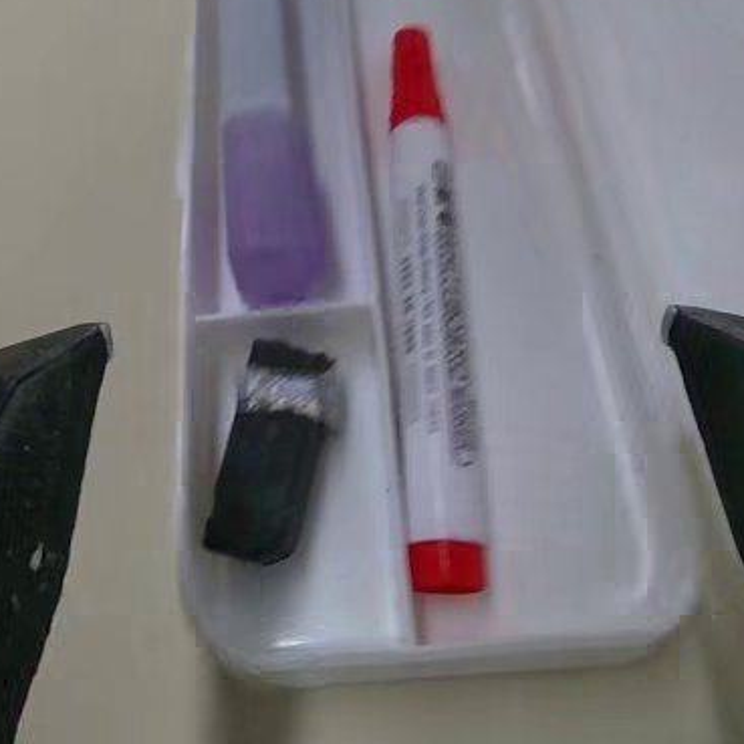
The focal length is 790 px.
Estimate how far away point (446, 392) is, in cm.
15.1
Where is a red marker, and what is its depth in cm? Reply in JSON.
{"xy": [434, 359], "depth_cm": 15.3}
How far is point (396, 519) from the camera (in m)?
0.146
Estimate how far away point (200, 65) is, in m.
0.212
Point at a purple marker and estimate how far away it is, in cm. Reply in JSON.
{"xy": [277, 224], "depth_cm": 16.4}
